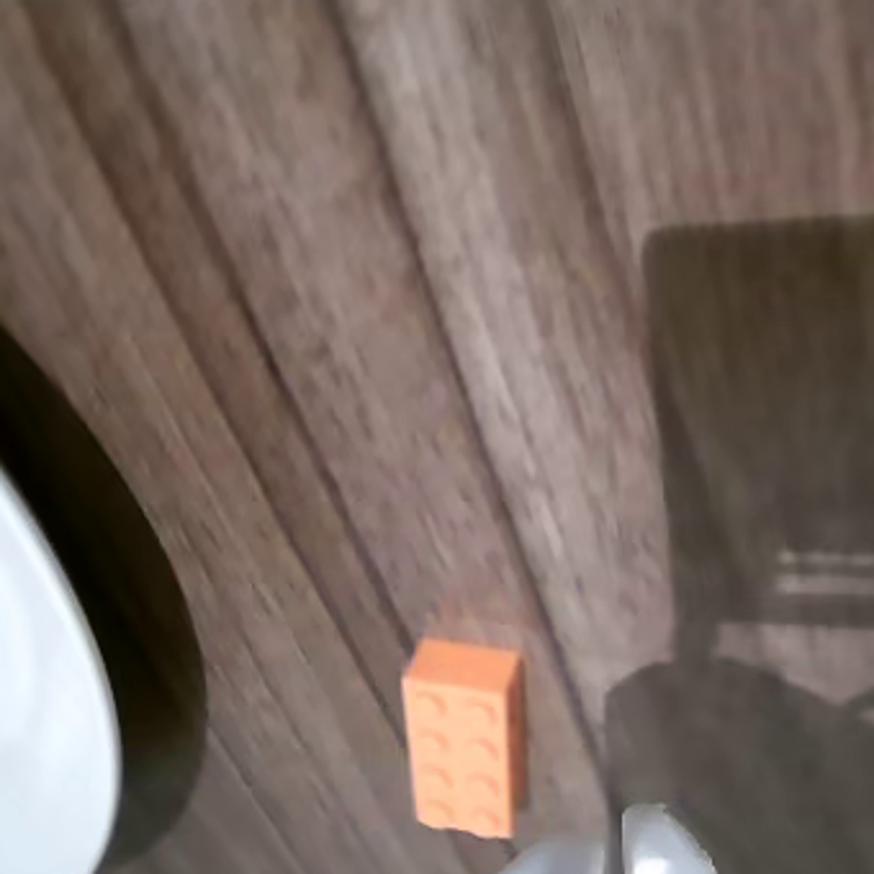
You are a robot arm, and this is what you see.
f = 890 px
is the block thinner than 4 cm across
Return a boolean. true
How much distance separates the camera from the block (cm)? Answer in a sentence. The distance from the camera to the block comes out to 15.4 cm.
